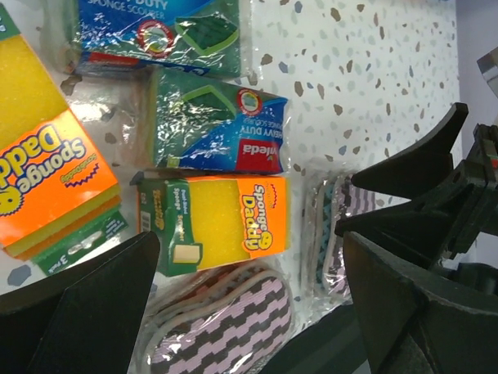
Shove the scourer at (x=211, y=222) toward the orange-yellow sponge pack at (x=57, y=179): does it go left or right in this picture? left
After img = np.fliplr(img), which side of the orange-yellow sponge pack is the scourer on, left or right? left
